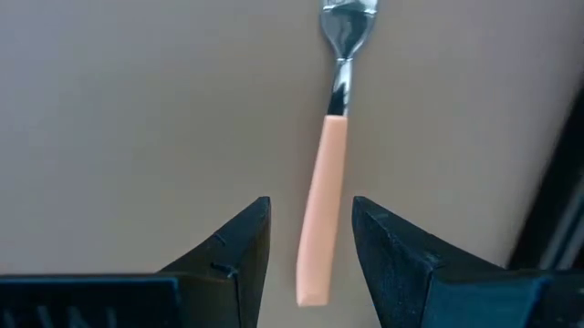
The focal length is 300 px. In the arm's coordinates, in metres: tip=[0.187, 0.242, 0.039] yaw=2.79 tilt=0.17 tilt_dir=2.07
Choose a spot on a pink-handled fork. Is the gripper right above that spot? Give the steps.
Pink-handled fork: at (325, 173)
Going straight down, the gripper lands at: (302, 162)
Offset right in the image ≈ 0.008 m
Offset up in the image ≈ 0.001 m
Image right, in the arm's axes = (cos(yaw), sin(yaw)) = (cos(2.79), sin(2.79)) = (-0.939, 0.344)
Image up, in the arm's axes = (-sin(yaw), cos(yaw)) = (-0.344, -0.939)
Move = offset right × image right + offset up × image up = 0.008 × (-0.939, 0.344) + 0.001 × (-0.344, -0.939) = (-0.008, 0.002) m
Goal = tip + move = (0.187, 0.242) + (-0.008, 0.002) = (0.179, 0.244) m
Length of the move = √((-0.008)² + 0.002²) = 0.008 m
Lined up (within 0.02 m)? 0.008 < 0.02, so yes
